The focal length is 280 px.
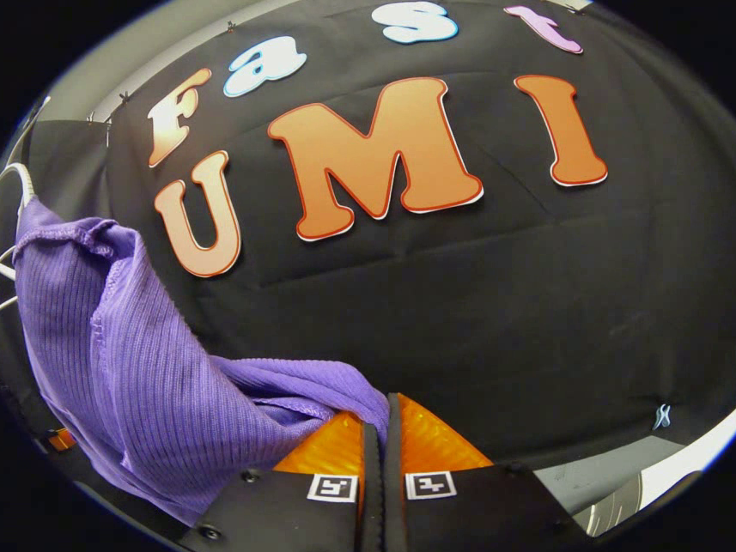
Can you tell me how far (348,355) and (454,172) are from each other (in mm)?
488

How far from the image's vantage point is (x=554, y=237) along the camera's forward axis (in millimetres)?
446

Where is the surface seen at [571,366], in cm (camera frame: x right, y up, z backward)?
(50.3, -25.4, -50.8)

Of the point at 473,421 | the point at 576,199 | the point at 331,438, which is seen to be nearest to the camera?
the point at 331,438

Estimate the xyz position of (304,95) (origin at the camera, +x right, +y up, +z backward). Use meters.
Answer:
(-0.140, 0.442, -0.461)

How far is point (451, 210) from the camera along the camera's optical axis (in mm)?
470

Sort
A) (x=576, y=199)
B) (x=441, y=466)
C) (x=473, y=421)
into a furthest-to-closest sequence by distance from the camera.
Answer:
(x=473, y=421) > (x=576, y=199) > (x=441, y=466)

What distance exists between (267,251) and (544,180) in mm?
587

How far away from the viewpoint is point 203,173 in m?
0.525

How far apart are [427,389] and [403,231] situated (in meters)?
0.416

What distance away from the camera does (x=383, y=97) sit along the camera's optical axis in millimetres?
432

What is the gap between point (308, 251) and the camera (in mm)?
534

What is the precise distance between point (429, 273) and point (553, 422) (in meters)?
0.687

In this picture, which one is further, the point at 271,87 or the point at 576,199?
the point at 271,87

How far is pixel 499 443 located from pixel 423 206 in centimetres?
82.4

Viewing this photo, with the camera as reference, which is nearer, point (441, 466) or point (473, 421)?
point (441, 466)

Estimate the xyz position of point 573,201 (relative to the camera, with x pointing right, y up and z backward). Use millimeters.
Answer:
(407, 173, -417)

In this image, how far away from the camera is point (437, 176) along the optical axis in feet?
1.494

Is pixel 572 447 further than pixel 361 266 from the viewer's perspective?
Yes

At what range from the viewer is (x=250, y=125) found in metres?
0.492

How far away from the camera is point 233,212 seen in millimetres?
539

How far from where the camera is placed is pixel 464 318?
0.521m

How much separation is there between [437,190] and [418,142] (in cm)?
10.8
